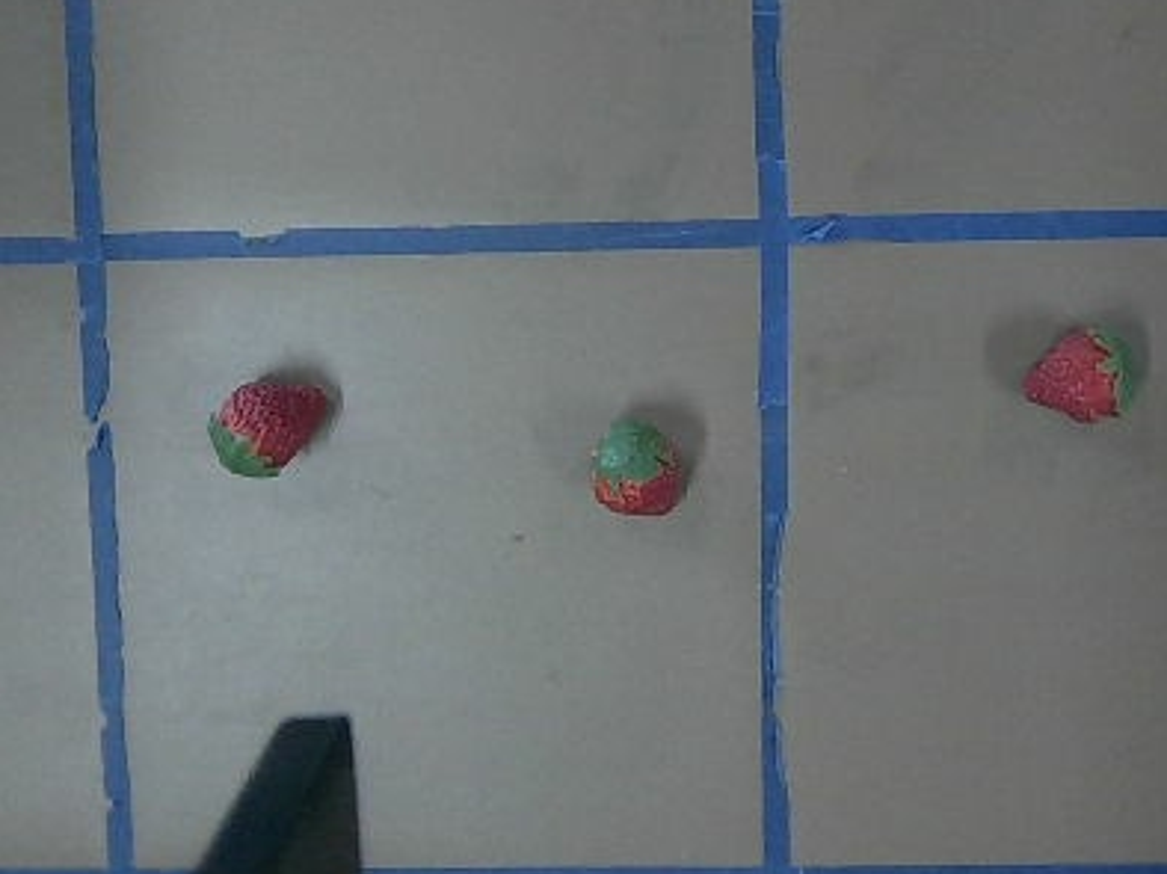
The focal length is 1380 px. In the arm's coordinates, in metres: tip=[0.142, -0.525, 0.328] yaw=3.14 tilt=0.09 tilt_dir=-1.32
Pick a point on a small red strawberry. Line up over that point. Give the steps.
Small red strawberry: pixel (1082, 377)
Spot straight below the gripper: (728, 394)
Gap right in the image ~ 0.117 m
Gap up in the image ~ 0.006 m
Image right, in the arm's axes = (cos(yaw), sin(yaw)) = (cos(3.14), sin(3.14)) = (-1.000, 0.002)
Image up, in the arm's axes = (-sin(yaw), cos(yaw)) = (-0.002, -1.000)
Move = gap right * image right + gap up * image up = 0.117 * (-1.000, 0.002) + 0.006 * (-0.002, -1.000) = (-0.117, -0.006) m
Target = tip + move = (0.142, -0.525) + (-0.117, -0.006) = (0.025, -0.531) m
Length of the move = sqrt((-0.117)**2 + (-0.006)**2) = 0.117 m
Lined up to begin with (within 0.02 m)? 0.117 >= 0.02, so no
